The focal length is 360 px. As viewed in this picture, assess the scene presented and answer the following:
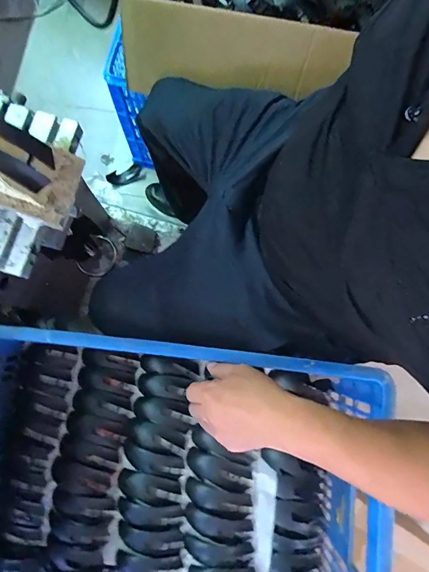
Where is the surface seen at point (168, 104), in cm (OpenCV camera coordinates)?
(-9.2, -35.1, 69.2)

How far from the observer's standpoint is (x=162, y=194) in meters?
1.190

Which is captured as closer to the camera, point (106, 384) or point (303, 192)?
point (303, 192)

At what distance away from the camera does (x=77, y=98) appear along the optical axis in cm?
125.8

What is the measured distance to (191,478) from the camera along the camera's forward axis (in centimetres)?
63.7

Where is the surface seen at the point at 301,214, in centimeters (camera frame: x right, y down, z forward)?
(9.4, -8.0, 40.8)

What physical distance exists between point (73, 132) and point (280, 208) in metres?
0.269

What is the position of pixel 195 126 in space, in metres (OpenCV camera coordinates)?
(-0.038, -0.290, 0.651)

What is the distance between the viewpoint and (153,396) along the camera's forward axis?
68.3 cm

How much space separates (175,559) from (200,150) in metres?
0.702

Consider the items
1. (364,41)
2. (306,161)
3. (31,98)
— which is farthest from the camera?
(31,98)

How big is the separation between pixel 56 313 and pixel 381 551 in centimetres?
86.4

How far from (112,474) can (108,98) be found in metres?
1.225

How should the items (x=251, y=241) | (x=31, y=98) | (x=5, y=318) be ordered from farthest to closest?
(x=31, y=98) → (x=5, y=318) → (x=251, y=241)

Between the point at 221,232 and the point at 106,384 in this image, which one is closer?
the point at 221,232

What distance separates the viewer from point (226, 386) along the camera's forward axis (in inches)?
17.12

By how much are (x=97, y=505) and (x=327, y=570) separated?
418 mm

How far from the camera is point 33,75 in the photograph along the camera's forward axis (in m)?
1.211

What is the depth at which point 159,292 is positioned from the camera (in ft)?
1.865

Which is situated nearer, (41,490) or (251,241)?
(251,241)

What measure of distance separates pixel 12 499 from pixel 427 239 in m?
0.767

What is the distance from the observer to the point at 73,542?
607mm

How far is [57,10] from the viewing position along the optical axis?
4.161 feet
